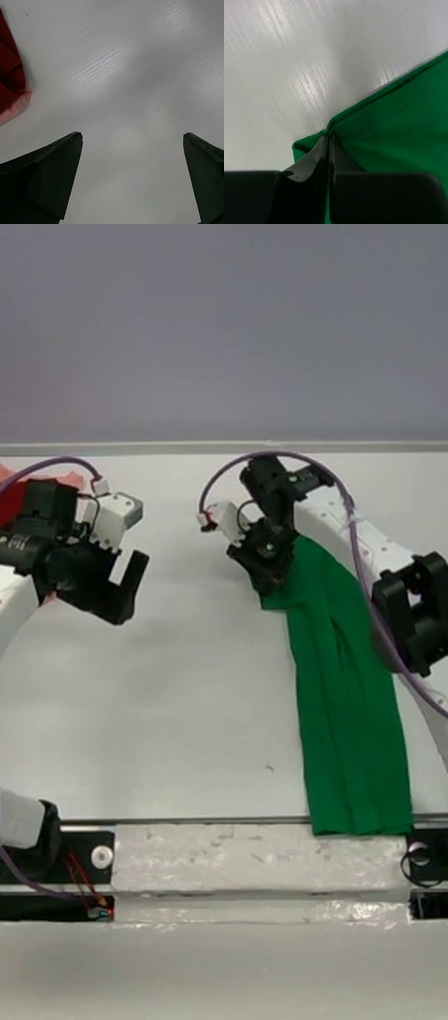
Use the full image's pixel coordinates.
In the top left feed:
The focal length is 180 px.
Euclidean distance to the pink shirt seen at x=15, y=109 from fingertips ... 8.0 inches
